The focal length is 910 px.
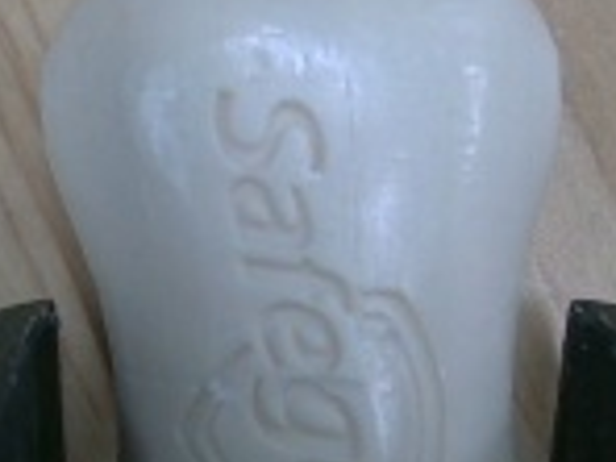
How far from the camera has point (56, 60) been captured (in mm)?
77

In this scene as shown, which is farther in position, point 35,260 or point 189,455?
point 35,260

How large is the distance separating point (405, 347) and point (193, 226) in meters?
0.019

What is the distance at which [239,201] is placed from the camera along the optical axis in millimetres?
69

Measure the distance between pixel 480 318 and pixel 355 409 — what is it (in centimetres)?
1.3

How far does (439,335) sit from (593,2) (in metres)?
0.060

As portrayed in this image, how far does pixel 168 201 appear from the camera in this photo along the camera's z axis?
0.070 metres

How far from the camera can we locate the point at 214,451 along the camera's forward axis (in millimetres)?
70

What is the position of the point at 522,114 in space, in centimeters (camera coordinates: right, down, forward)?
(1.7, -0.9, 7.7)

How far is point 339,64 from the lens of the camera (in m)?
0.070

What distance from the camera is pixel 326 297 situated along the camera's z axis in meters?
0.070

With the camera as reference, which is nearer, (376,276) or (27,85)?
(376,276)

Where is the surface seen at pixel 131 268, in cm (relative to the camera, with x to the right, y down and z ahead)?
(-1.4, 0.3, 7.2)

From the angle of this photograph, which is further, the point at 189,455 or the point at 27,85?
the point at 27,85

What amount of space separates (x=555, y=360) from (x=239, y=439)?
0.175ft

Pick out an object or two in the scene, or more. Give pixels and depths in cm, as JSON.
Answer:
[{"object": "white soap bar", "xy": [314, 385], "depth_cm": 6.9}]

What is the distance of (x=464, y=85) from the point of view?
2.89 inches

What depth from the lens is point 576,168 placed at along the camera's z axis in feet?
0.370
